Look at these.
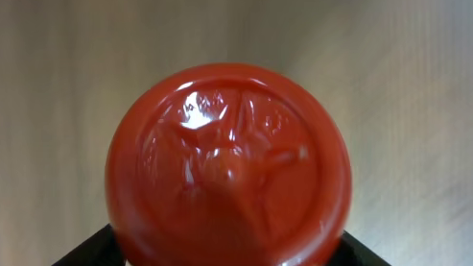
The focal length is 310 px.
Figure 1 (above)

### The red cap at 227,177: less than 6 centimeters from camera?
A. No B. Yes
A. No

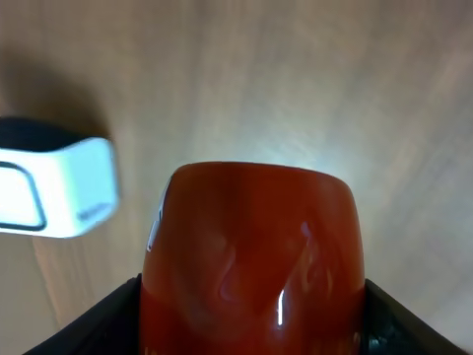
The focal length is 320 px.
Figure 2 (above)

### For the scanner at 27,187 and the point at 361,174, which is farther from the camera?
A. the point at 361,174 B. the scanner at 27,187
B. the scanner at 27,187

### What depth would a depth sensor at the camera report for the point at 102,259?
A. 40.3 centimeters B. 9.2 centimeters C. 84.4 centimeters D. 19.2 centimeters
A. 40.3 centimeters

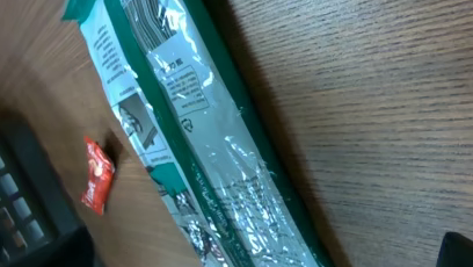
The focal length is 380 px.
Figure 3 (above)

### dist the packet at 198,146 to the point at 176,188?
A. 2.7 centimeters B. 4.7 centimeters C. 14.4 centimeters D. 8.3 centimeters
B. 4.7 centimeters

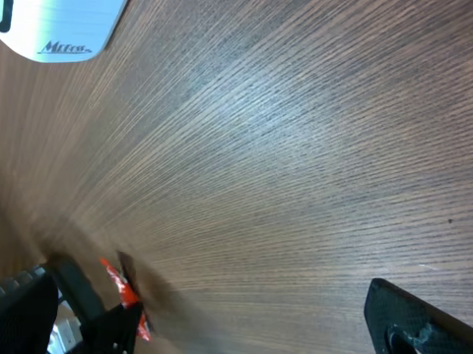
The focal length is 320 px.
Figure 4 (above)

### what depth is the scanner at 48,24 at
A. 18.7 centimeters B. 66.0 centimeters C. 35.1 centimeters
A. 18.7 centimeters

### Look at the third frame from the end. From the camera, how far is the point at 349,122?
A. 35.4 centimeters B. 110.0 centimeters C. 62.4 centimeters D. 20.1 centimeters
D. 20.1 centimeters

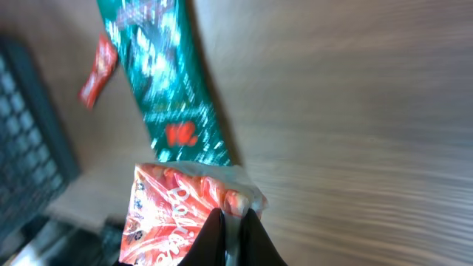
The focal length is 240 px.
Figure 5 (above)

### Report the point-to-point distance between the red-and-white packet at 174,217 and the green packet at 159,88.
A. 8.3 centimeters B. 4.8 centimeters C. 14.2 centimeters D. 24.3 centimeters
D. 24.3 centimeters

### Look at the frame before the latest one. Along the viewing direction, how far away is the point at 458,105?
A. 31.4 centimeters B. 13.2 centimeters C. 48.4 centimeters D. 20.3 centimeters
B. 13.2 centimeters

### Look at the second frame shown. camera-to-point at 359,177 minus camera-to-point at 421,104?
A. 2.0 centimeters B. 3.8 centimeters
B. 3.8 centimeters

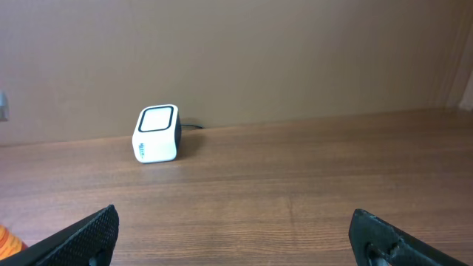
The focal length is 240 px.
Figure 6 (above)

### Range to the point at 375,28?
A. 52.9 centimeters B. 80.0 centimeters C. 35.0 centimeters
A. 52.9 centimeters

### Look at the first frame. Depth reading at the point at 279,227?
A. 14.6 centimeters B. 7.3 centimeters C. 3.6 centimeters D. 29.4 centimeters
B. 7.3 centimeters

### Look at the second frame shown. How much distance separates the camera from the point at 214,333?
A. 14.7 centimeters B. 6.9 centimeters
B. 6.9 centimeters

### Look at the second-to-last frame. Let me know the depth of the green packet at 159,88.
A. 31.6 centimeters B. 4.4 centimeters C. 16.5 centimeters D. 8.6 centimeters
A. 31.6 centimeters

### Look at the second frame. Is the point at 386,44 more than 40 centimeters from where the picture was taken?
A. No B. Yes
A. No

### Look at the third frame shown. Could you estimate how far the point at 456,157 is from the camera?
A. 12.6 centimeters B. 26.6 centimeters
A. 12.6 centimeters

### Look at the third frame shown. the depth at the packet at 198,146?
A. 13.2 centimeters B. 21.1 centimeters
B. 21.1 centimeters

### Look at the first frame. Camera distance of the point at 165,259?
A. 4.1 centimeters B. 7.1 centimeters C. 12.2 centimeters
B. 7.1 centimeters

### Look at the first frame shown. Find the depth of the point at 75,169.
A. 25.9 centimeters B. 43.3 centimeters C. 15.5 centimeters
A. 25.9 centimeters

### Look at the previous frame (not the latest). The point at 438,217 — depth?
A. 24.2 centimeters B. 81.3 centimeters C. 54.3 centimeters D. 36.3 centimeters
A. 24.2 centimeters

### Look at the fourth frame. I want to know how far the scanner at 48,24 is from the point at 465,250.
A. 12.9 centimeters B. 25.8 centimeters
B. 25.8 centimeters

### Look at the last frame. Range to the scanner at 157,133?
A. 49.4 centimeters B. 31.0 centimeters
A. 49.4 centimeters

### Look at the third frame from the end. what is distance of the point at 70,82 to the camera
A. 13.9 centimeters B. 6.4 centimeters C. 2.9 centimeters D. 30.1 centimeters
D. 30.1 centimeters

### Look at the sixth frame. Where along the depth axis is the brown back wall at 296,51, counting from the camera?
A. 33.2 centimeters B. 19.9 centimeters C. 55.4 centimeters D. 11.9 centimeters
C. 55.4 centimeters

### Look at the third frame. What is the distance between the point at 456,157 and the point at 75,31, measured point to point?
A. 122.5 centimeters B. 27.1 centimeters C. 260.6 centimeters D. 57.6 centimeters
B. 27.1 centimeters

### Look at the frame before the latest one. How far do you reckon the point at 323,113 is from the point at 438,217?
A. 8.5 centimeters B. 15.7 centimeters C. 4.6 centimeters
B. 15.7 centimeters

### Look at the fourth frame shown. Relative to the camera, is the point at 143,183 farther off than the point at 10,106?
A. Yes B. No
B. No

